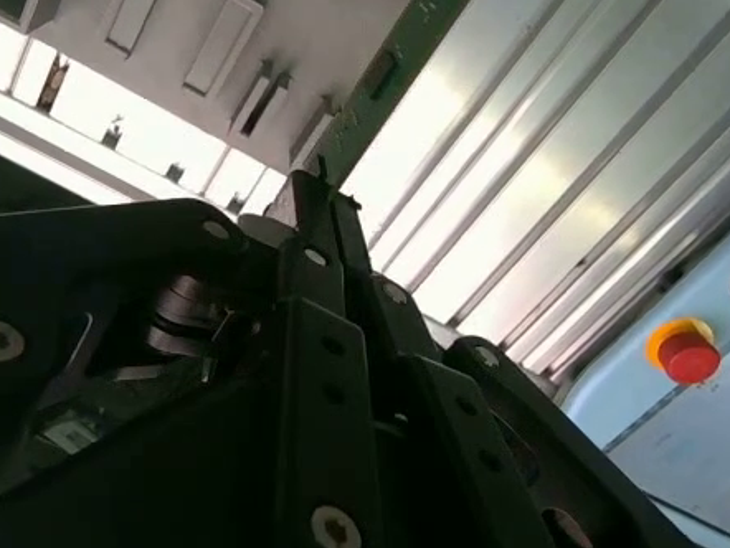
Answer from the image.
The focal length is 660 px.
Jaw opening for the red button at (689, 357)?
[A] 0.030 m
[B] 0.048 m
A
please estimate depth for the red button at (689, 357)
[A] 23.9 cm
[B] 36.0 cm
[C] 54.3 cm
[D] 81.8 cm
B
